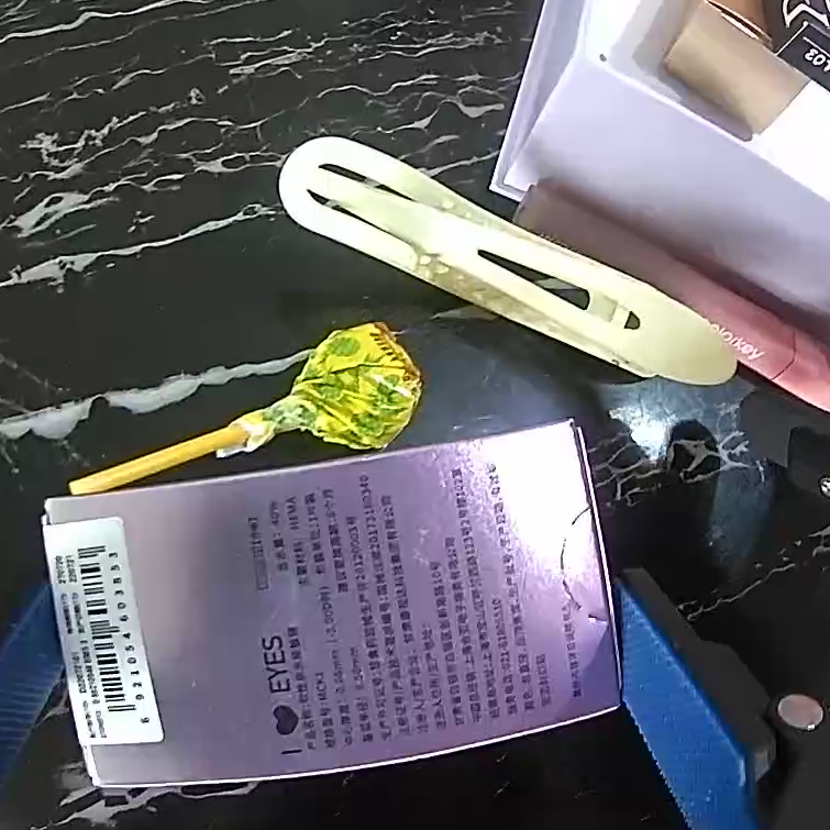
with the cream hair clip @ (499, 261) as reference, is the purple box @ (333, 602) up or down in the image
down

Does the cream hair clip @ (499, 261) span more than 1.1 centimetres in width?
yes

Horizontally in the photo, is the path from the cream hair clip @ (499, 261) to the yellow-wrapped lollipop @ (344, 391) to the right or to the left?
left

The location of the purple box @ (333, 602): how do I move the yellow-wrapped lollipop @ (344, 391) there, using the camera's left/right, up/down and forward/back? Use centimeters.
0.2 centimetres left, 3.1 centimetres down, 4.0 centimetres back

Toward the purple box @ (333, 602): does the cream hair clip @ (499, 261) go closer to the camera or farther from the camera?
closer

